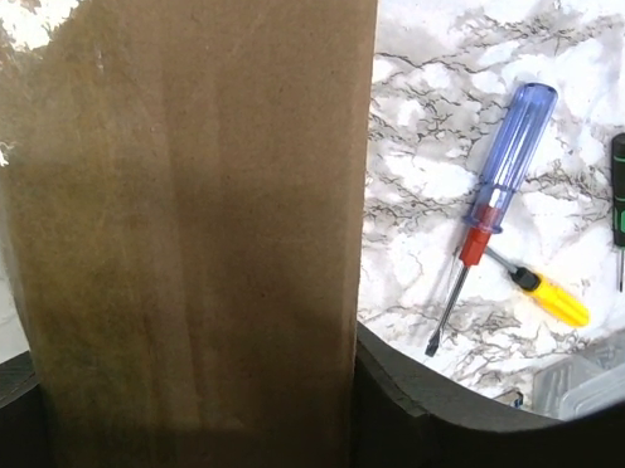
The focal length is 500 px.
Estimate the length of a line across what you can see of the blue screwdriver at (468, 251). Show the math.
Actual size ≈ 19.6 cm
Endpoints: (426, 351), (541, 85)
Apparent size = √((541 - 426)² + (351 - 85)²) = 290 px
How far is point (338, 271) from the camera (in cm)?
8.5
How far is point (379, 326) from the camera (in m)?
0.354
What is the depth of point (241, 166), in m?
0.073
